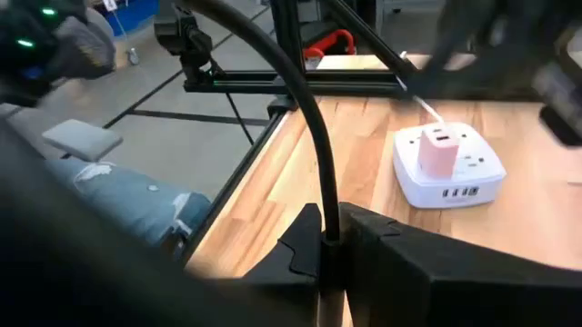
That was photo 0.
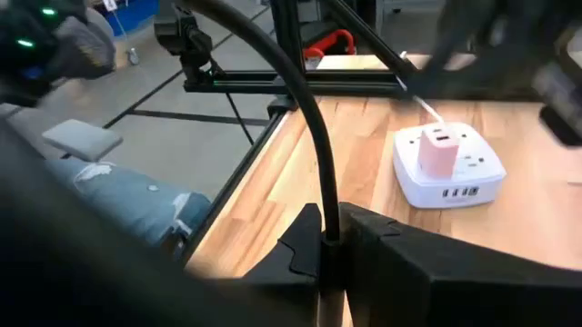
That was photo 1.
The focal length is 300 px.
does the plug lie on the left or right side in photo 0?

right

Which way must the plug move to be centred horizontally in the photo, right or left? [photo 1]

left

